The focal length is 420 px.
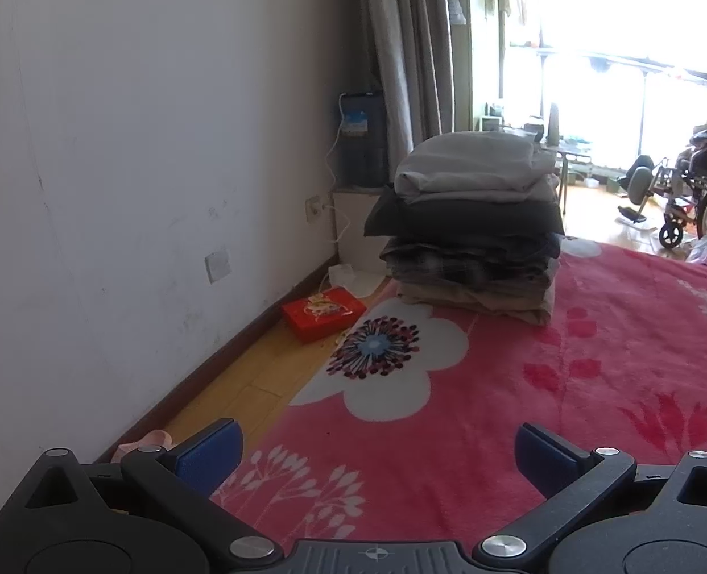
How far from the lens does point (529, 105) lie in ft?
9.058

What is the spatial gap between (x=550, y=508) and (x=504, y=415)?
0.375m

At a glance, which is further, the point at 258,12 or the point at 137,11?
the point at 258,12

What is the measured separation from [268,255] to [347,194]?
421 millimetres

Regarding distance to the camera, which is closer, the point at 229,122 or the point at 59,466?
the point at 59,466

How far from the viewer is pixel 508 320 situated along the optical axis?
21.93 inches

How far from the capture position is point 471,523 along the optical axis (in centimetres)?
30.4

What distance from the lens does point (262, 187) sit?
132.3 cm

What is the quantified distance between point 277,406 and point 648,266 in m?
0.978

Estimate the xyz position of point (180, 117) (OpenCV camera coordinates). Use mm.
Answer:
(-452, -447, 978)

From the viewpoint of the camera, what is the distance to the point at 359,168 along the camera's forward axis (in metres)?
1.594

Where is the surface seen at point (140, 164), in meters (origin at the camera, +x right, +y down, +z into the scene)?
(-0.516, -0.303, 0.905)

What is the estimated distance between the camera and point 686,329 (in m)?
0.499

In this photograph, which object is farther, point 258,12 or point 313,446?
point 258,12

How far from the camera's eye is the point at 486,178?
52.4 centimetres

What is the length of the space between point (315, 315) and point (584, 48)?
2.804m

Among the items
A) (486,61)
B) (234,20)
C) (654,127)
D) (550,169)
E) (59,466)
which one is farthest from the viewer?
(654,127)

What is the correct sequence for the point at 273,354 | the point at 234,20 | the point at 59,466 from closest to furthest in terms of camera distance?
the point at 59,466 → the point at 234,20 → the point at 273,354

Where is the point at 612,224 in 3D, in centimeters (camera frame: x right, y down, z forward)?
(152.8, -40.6, 216.8)

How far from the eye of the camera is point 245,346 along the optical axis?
1364 mm

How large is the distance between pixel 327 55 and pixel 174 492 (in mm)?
1642

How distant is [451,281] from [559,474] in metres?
0.490

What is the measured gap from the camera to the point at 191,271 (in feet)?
3.729
